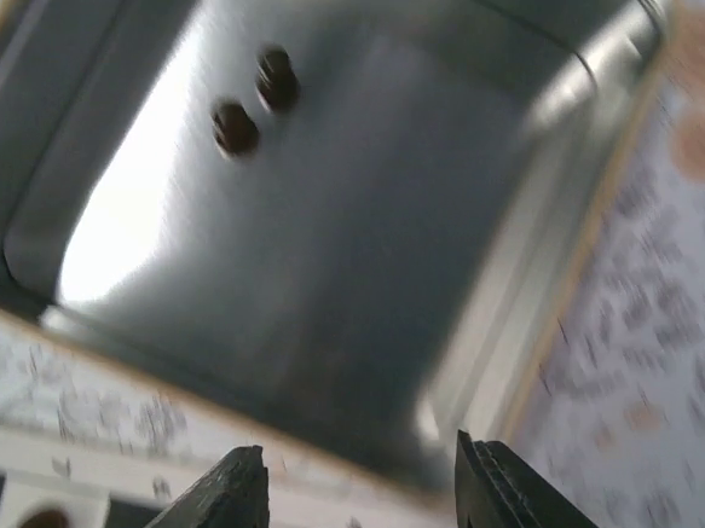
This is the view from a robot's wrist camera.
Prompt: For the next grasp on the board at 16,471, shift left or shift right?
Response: left

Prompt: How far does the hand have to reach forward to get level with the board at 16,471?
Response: 0.065 meters

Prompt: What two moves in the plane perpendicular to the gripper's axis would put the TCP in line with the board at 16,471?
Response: left by 0.130 meters, down by 0.068 meters

